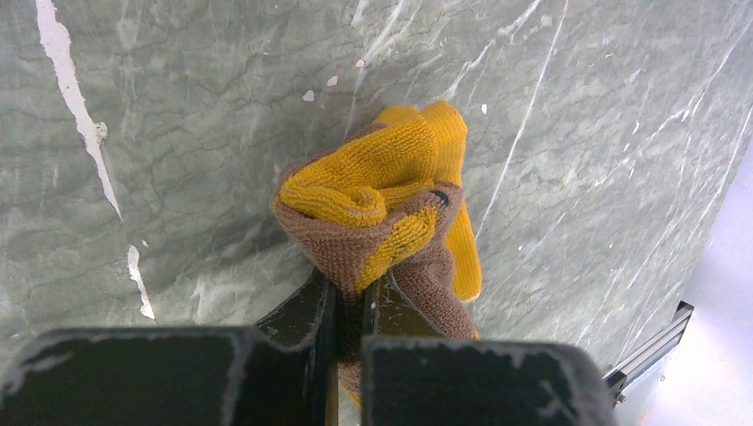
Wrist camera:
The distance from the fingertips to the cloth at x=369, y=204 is 4 centimeters.
